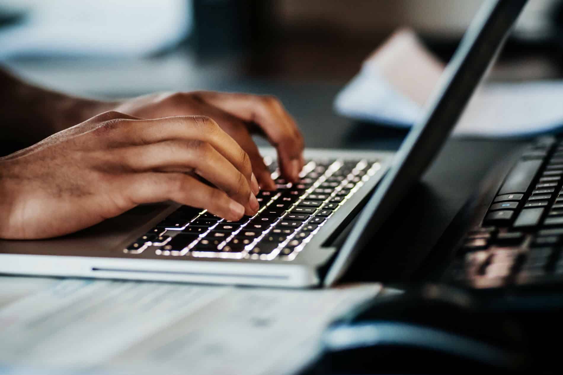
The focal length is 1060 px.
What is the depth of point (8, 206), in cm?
73.0
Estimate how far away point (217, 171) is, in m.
0.726
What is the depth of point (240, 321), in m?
0.630
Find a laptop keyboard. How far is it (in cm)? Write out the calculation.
Pixel: (270, 221)
Endpoints: (125, 253), (380, 167)
Size in pixels = √((380 - 125)² + (253 - 167)²) = 269 px
Actual size ≈ 19.0 cm
Depth = focal length · actual size / size in pixels = 1060 · 19.0 / 269 = 74.9 cm
